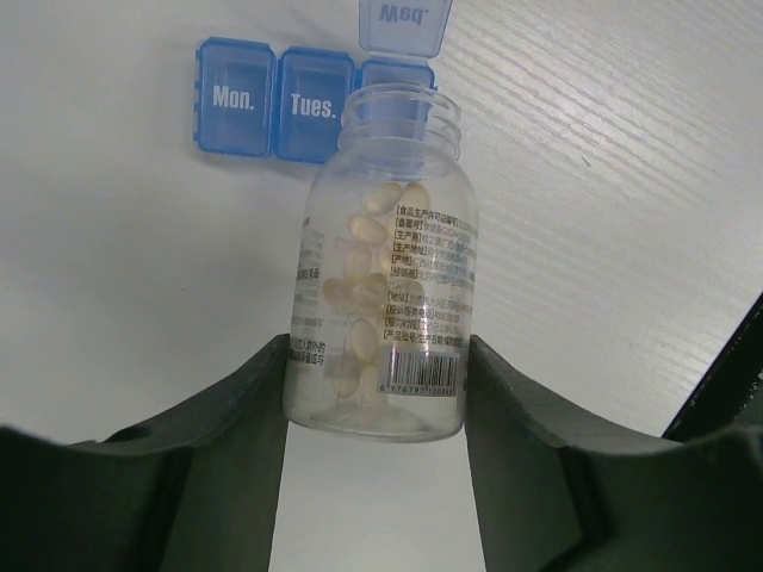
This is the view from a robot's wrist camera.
Let me know whether the bottle exceeds 10 centimetres in width. No.
What's the biggest dimension of the bottle? Round it. Spell it out. Nine centimetres.
